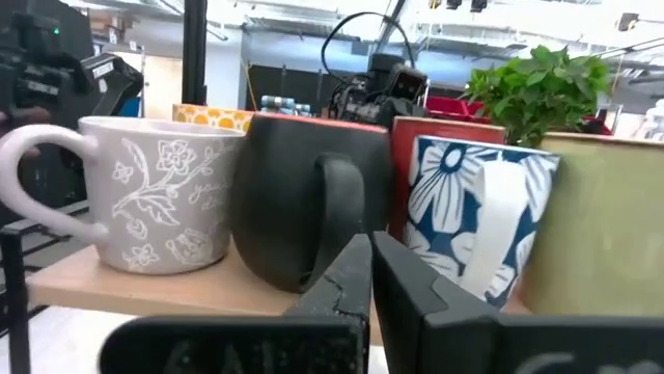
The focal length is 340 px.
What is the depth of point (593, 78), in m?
0.54
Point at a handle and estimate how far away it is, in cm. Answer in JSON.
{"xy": [501, 193], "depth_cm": 15.1}
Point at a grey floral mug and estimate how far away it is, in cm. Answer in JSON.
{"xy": [158, 162], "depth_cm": 18.0}
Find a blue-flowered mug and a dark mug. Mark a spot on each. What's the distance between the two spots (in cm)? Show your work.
Blue-flowered mug: pixel (480, 182), depth ≈ 15.9 cm
Dark mug: pixel (312, 182), depth ≈ 16.9 cm
Offset across the image ≈ 8.1 cm
Depth offset = 16.9 - 15.9 = 1.0 cm
Total distance = √(offset across the image² + depth offset²) = √(8.1² + 1.0²) = 8.2 cm
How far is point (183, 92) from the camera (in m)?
0.69
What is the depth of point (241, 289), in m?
0.20
